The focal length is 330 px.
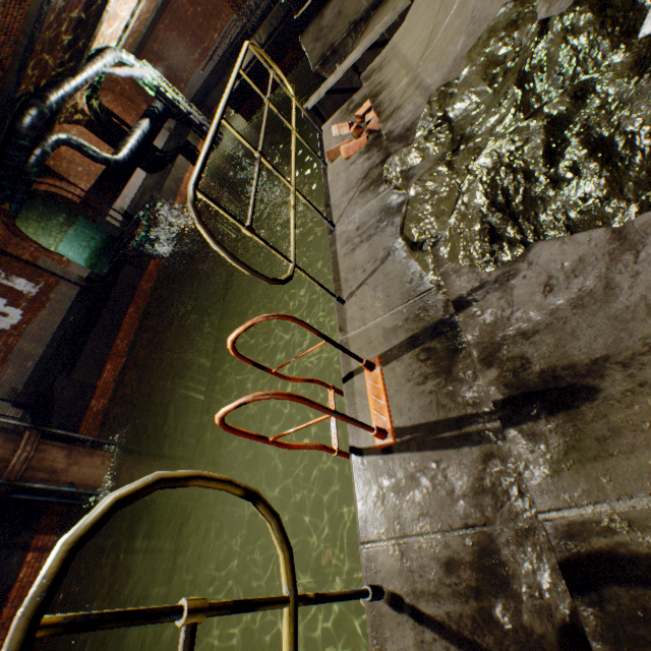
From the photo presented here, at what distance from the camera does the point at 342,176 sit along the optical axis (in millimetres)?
3549

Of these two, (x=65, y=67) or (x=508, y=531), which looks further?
(x=65, y=67)

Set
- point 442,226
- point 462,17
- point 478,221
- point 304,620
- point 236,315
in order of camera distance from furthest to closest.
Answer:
point 236,315
point 304,620
point 462,17
point 442,226
point 478,221

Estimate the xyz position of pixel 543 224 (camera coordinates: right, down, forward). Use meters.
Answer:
(1.00, -0.46, 1.49)

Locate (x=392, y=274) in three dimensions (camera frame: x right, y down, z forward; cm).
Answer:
(48, -37, 233)

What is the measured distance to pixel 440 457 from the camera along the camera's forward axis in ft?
5.05

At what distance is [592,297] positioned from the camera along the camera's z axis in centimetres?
128

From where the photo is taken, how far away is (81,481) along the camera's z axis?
7.12m

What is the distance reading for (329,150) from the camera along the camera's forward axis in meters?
3.81

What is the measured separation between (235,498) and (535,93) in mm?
10796

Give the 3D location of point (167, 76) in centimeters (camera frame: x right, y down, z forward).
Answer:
(-1160, -1824, 2388)

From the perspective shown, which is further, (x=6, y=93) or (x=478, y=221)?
(x=6, y=93)

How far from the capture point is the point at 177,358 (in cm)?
1241

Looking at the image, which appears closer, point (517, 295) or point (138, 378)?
point (517, 295)

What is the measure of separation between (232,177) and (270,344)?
47.3 feet

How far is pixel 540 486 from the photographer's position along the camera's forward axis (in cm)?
116

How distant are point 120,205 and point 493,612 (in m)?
20.1

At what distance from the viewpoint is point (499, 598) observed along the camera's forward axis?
118 centimetres

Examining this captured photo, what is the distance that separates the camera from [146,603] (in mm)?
8477

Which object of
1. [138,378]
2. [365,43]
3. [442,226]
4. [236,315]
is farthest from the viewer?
[236,315]

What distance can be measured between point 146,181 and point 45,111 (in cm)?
818

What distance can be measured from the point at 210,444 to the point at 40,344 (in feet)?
22.1

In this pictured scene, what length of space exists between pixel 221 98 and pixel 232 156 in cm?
795
